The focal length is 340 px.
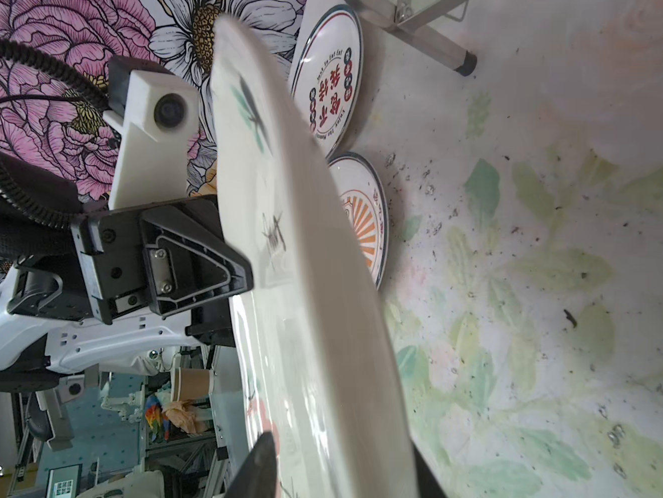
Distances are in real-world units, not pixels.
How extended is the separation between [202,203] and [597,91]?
0.844 ft

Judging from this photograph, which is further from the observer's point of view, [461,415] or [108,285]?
[461,415]

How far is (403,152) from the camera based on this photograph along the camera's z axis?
1.145 ft

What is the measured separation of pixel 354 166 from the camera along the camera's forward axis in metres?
0.390

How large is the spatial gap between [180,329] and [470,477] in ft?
1.203

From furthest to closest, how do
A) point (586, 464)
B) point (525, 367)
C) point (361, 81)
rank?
point (361, 81)
point (525, 367)
point (586, 464)

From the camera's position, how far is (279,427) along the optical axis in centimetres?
15.4

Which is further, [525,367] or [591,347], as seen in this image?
[525,367]

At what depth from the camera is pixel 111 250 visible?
196 mm

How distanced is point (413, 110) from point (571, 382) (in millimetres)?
255

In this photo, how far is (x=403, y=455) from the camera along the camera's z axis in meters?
0.065

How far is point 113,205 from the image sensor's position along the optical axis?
0.216 m

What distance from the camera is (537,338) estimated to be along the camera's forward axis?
0.225m

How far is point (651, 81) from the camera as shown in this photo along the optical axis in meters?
0.185

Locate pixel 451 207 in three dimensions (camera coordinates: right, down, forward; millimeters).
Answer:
(104, -33, 293)

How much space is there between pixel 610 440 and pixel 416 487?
19.5 cm

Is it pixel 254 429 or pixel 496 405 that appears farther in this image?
pixel 496 405

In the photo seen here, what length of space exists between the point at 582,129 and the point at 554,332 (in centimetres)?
12.1

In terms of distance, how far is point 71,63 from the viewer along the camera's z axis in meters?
0.541

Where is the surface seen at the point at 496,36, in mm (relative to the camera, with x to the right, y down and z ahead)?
(130, -156, 268)

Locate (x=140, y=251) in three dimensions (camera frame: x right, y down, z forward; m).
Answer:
(-0.119, 0.002, 0.210)

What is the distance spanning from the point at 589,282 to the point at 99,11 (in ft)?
2.317

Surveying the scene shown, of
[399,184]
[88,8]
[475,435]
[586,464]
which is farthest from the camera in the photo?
[88,8]
